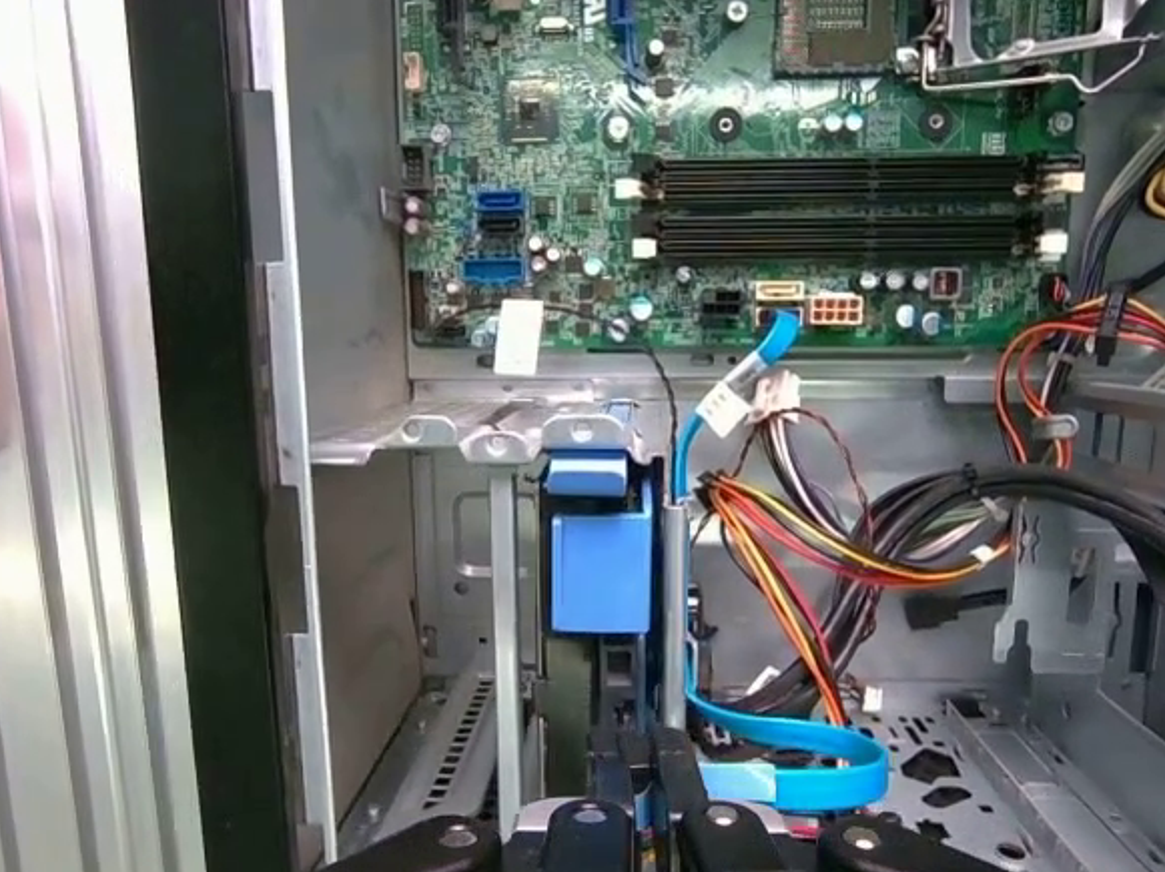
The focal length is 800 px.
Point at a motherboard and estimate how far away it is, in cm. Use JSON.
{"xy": [678, 153], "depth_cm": 29.0}
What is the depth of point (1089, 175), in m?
0.29
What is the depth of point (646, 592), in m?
0.17
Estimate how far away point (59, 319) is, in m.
0.33
